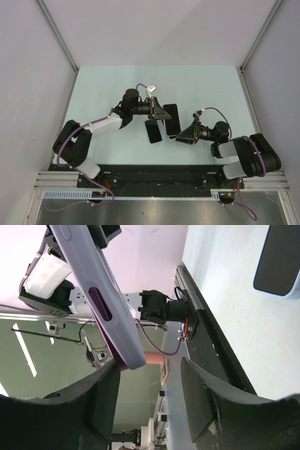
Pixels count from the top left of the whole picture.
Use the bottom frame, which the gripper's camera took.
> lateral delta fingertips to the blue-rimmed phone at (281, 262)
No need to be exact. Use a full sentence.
The arm's lateral step to align the jaws with the blue-rimmed phone at (281, 262) is 6 inches right.
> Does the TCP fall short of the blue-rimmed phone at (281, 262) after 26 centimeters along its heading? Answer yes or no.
No.
